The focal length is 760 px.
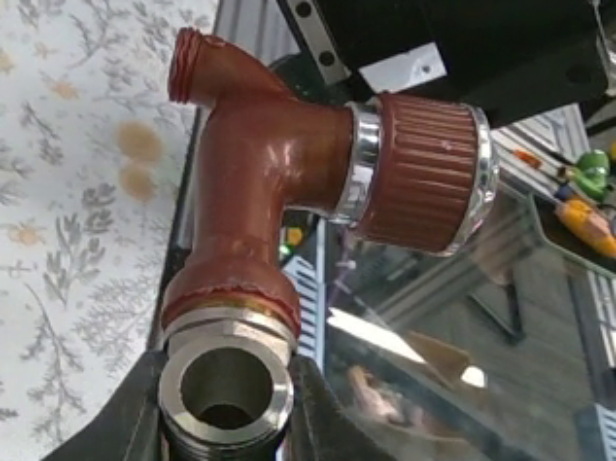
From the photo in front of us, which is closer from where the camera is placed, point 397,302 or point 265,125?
point 265,125

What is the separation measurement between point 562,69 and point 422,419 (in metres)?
0.40

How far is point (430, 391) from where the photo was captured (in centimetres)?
62.1

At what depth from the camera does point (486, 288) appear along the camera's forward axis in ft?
2.48

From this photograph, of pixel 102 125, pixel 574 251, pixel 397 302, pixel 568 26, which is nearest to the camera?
pixel 568 26

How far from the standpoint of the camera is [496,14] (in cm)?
25.2

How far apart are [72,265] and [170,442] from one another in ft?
1.24

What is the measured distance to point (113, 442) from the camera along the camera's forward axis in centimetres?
9.4

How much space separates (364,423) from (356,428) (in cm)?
47.0

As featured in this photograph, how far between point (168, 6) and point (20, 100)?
215mm

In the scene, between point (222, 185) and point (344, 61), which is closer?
point (222, 185)

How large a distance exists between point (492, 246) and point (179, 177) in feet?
1.23

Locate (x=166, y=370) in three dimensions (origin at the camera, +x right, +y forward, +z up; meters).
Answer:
(-0.023, 0.119, -0.022)

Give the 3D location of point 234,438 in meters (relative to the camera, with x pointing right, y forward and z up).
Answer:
(-0.011, 0.114, -0.032)

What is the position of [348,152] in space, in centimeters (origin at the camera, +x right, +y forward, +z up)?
(0.9, 17.5, 1.8)

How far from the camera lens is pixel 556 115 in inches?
43.72

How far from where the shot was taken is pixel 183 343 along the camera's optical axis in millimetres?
128

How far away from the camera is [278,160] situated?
0.561 ft

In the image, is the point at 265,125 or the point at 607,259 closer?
the point at 265,125

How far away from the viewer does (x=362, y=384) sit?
0.58 metres

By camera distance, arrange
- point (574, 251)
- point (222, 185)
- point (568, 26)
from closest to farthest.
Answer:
point (222, 185), point (568, 26), point (574, 251)

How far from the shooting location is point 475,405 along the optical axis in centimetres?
64.5

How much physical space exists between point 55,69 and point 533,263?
53.8 cm
